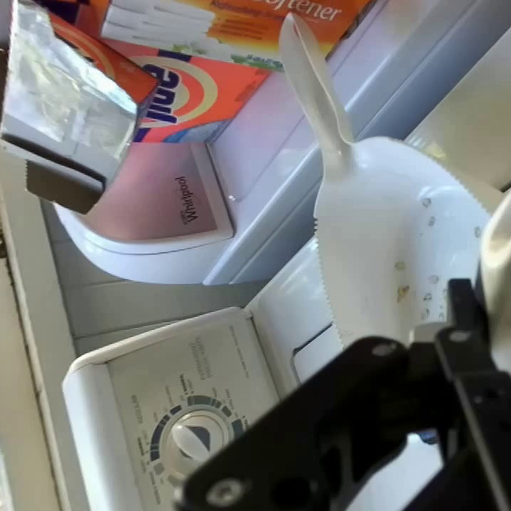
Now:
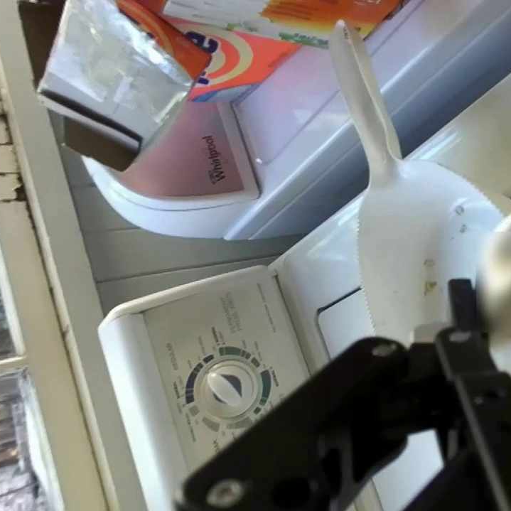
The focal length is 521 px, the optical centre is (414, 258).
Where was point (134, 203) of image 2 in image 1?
[105, 250]
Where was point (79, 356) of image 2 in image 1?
[52, 416]
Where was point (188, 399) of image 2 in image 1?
[153, 456]
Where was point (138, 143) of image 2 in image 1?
[102, 184]
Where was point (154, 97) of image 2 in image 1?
[109, 131]
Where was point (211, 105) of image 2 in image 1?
[184, 146]
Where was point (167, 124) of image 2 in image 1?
[127, 161]
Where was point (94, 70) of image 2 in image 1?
[48, 107]
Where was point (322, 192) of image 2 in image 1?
[300, 230]
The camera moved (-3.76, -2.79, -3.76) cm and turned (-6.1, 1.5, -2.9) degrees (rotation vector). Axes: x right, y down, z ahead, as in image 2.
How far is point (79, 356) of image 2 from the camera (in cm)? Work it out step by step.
In image 1: (52, 416)
Lens distortion: small
Corrected for the turn = (52, 416) rotated by (6.1, -1.5, 2.9) degrees = (34, 341)
Disparity in x = 34 - 79 = -45 px
Pixels from centre = 34 - 414 = -380 px
Depth = (focal length * move right - pixels from centre * move ahead) / disparity = (521 * (-3.76) - (-380) * (-3.76)) / (-45) = (-1958.96 - 1428.8) / (-45) = -3387.76 / (-45) = 75.3 cm
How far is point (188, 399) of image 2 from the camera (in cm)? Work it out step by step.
In image 1: (153, 456)
Lens distortion: small
Corrected for the turn = (153, 456) rotated by (6.1, -1.5, 2.9) degrees = (136, 384)
Disparity in x = 136 - 188 = -52 px
Pixels from centre = 136 - 414 = -278 px
Depth = (focal length * move right - pixels from centre * move ahead) / disparity = (521 * (-3.76) - (-278) * (-3.76)) / (-52) = (-1958.96 - 1045.28) / (-52) = -3004.24 / (-52) = 57.8 cm
